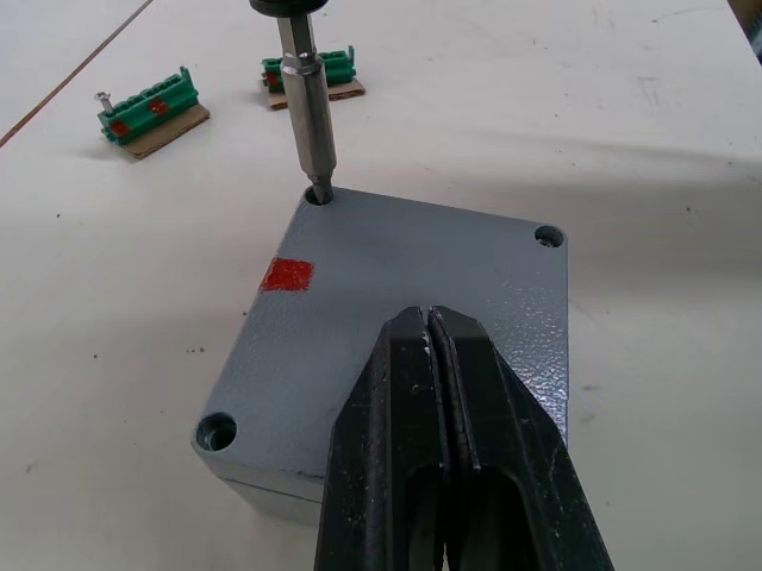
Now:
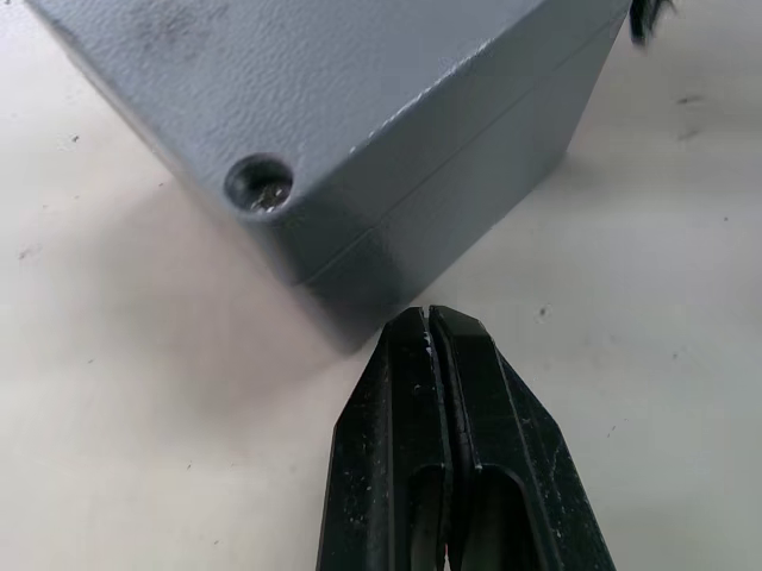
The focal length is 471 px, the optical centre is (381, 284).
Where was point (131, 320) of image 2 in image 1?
[121, 546]
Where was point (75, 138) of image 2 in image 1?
[96, 354]
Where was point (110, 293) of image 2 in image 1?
[106, 515]
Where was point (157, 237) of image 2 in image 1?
[156, 465]
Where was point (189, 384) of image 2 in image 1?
out of view
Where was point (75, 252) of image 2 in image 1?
[80, 469]
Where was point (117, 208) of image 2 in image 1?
[124, 430]
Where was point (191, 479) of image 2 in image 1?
out of view
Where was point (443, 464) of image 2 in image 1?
on the gripper
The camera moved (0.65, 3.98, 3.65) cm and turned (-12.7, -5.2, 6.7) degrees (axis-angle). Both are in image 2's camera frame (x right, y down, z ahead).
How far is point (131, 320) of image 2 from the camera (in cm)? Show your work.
Match in image 1: (121, 546)
Lens distortion: small
Without the rotation = (121, 546) rotated by (12.7, 5.2, -6.7) degrees = (217, 437)
Shift in y = 437 - 320 = 117 px
Pixels from centre = 437 - 284 = 153 px
Depth = (focal length · move down - pixels from centre · move ahead) / shift = (471 · 3.98 - 153 · 3.65) / 117 = (1874.58 - 558.45) / 117 = 1316.13 / 117 = 11.2 cm
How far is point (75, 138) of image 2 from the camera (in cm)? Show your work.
Match in image 1: (96, 354)
Lens distortion: small
Without the rotation = (96, 354) rotated by (12.7, 5.2, -6.7) degrees = (159, 277)
Shift in y = 277 - 138 = 139 px
Pixels from centre = 277 - 284 = -7 px
Depth = (focal length · move down - pixels from centre · move ahead) / shift = (471 · 3.98 - (-7) · 3.65) / 139 = (1874.58 - (-25.55)) / 139 = 1900.13 / 139 = 13.7 cm
